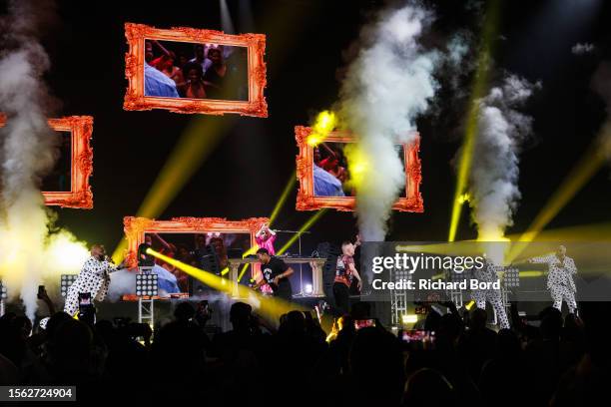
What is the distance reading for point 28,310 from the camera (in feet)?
39.0

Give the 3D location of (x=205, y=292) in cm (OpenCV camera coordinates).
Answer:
(-174, 155, 1242)

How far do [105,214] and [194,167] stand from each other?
1923 mm

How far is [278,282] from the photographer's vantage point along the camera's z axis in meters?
10.7

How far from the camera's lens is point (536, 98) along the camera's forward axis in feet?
52.1

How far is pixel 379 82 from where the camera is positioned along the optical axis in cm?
1489

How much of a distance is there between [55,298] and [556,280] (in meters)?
8.79

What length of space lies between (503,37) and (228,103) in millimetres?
6239

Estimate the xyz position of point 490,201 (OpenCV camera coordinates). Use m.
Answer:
(3.99, -0.05, 15.47)

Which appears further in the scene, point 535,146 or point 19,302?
point 535,146

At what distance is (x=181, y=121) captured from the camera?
1380cm

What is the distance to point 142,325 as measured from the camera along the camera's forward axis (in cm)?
496

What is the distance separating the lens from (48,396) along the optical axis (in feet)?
8.68

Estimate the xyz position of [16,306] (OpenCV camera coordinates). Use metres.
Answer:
(-4.78, 1.71, 11.88)

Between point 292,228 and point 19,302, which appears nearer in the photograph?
point 19,302

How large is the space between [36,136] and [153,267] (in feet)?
10.2

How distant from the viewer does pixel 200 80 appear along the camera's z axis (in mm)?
14062

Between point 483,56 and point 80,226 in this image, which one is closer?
point 80,226

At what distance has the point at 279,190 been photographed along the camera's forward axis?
14.4 m

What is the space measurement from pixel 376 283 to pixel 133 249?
4.52 m

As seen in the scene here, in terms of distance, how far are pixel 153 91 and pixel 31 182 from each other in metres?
2.84
